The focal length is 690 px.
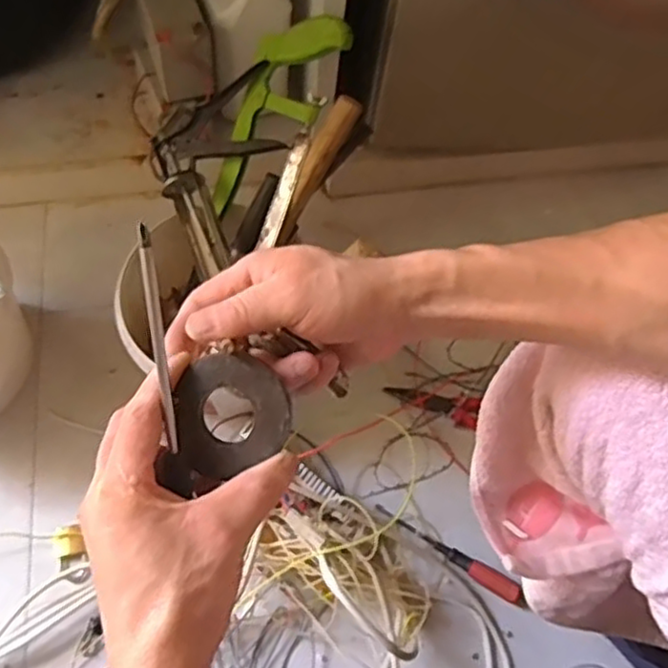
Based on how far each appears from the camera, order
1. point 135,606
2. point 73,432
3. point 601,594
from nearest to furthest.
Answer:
point 135,606
point 601,594
point 73,432

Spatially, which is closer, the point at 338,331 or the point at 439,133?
the point at 338,331

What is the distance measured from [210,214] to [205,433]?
439 millimetres

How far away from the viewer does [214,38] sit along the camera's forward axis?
32.10 inches

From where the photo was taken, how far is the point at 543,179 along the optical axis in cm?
100.7

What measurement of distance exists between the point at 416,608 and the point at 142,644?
49.8cm

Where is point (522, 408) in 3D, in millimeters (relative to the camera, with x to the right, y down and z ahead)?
(129, 50, 494)

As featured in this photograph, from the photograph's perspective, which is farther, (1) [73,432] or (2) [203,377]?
(1) [73,432]

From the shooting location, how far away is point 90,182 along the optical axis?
93.4 centimetres

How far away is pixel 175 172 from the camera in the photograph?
0.766 m

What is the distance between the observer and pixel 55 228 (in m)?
0.942

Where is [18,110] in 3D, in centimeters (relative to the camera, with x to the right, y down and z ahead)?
(-45.4, -32.2, 92.9)

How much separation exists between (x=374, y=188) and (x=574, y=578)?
620mm

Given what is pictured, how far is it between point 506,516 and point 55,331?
2.016ft

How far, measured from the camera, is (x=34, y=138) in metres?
0.913

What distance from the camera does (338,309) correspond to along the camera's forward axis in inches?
14.69

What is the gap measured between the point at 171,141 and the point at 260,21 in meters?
0.191

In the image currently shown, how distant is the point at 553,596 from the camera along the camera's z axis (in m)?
0.537

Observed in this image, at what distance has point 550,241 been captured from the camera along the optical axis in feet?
1.278

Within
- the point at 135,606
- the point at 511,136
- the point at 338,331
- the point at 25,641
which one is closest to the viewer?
the point at 135,606

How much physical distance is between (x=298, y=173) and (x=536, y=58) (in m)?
0.313

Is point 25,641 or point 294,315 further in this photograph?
point 25,641

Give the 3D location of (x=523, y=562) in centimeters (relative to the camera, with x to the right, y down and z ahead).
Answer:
(13.2, 16.0, 51.4)
